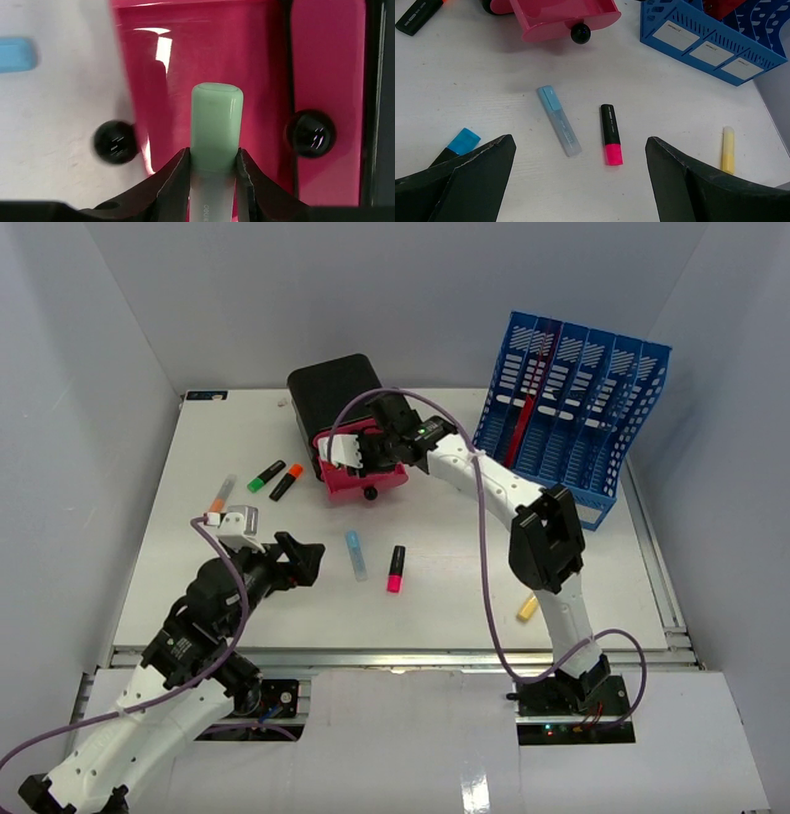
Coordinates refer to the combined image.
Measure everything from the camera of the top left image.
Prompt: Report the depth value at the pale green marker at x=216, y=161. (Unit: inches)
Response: roughly 5.2 inches

